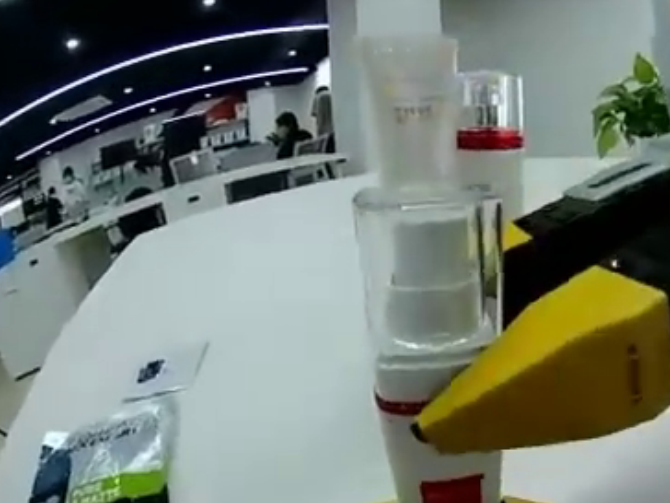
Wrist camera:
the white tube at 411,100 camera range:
18.9 cm
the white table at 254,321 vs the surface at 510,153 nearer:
the surface at 510,153
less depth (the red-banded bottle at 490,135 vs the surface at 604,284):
the surface at 604,284
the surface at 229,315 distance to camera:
33.7 cm
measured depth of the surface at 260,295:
36.8 cm
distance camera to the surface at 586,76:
215.2 cm
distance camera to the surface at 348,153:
305.8 cm
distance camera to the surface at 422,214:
6.8 cm
